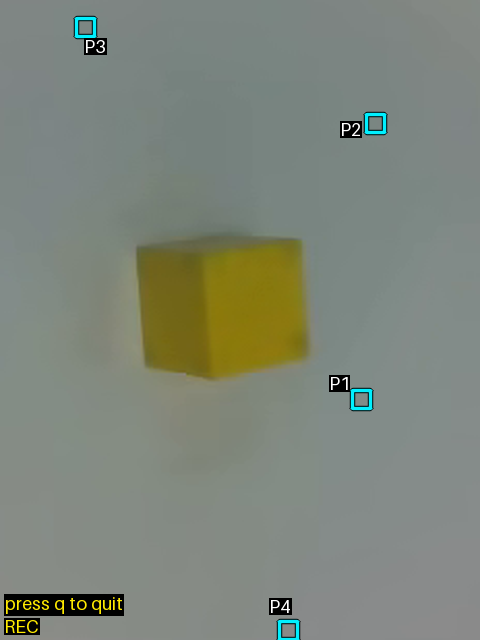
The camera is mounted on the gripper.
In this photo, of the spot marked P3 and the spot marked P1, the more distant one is the spot marked P1.
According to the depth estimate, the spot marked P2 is 16.8 in from the camera.
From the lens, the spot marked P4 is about 16.5 in away.
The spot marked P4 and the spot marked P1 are 3.8 in apart.
